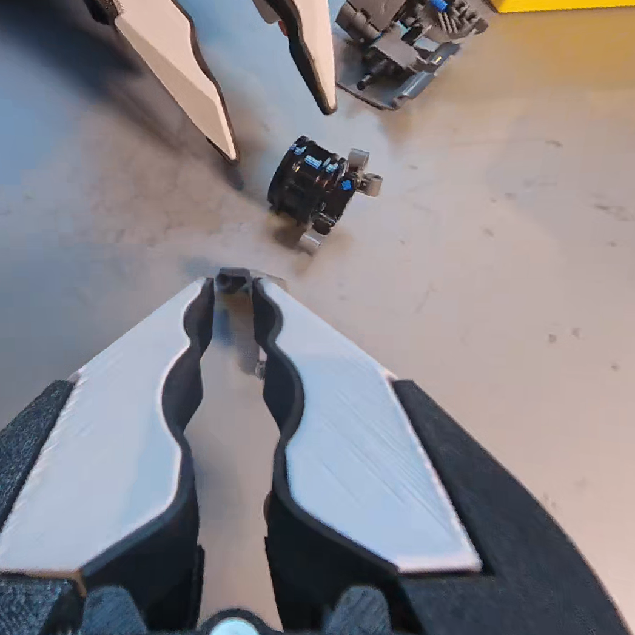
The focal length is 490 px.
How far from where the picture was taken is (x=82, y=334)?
17.2 cm

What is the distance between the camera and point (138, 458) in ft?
0.241

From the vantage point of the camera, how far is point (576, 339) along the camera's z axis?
22.6 cm

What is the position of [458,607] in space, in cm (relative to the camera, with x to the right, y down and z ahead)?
(1.6, 3.5, 6.2)

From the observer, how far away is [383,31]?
0.264 meters

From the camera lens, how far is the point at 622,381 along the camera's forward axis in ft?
0.728

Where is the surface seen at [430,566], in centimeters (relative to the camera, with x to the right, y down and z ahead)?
(1.4, 3.3, 6.6)

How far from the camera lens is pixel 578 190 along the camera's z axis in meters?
0.268

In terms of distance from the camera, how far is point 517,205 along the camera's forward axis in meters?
0.254

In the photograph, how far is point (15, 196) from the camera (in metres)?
0.190

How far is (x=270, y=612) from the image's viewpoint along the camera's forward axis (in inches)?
5.90
